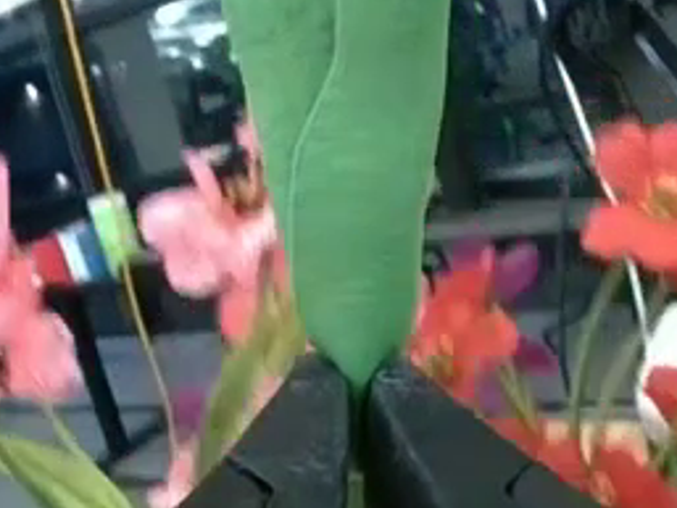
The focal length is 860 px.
- the point at (93, 167) distance to camera (cm): 379.1
- the point at (472, 472) observed depth (cm): 7.4
- sensor-to-point at (246, 448) distance (cm): 7.7
- the point at (256, 27) to the point at (246, 448) dist (cm): 5.3
- front-most of the point at (96, 125), the point at (417, 169): point at (417, 169)
- lens-to-point at (256, 27) distance (cm): 10.4
